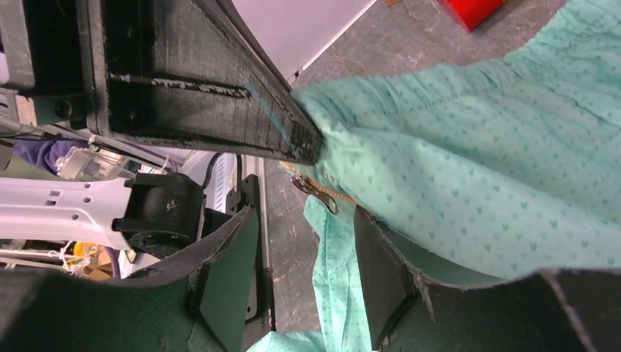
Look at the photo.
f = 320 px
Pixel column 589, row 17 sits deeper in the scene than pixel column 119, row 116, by five centimetres.
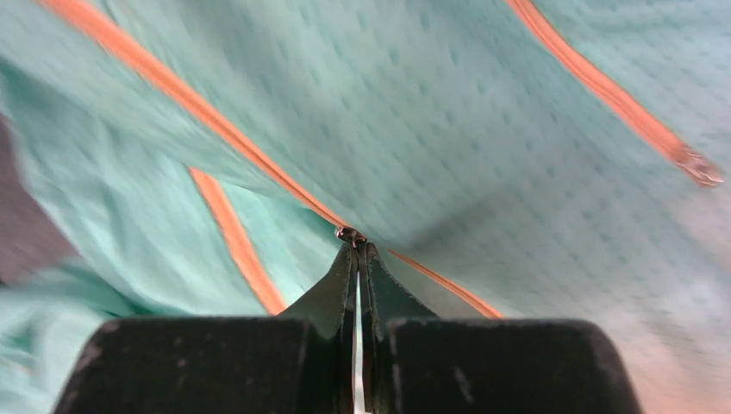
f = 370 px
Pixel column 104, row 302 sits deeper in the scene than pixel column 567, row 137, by four centimetres.
